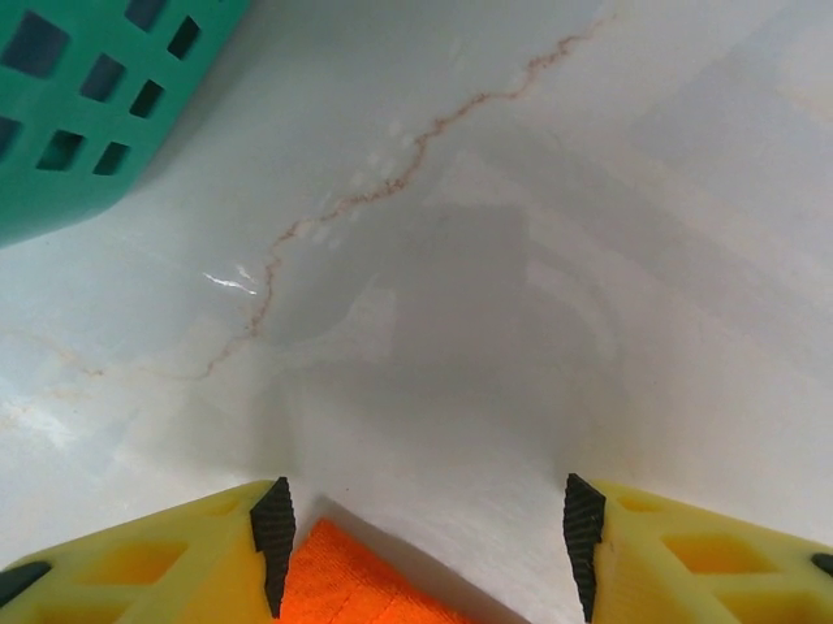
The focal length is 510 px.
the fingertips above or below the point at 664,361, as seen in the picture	below
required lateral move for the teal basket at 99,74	left
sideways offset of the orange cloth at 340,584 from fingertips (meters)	0.017 to the left
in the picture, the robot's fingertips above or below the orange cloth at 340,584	above
